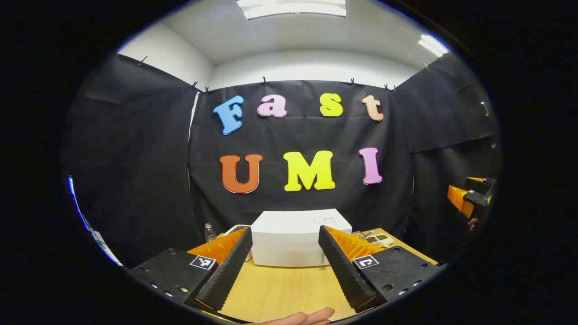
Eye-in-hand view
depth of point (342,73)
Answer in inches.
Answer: 40.0 in.
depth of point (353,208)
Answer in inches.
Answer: 33.8 in.
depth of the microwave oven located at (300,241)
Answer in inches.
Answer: 17.8 in.
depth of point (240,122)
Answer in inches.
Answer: 38.3 in.
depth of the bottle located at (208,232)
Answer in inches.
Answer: 20.7 in.
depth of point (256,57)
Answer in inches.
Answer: 46.6 in.
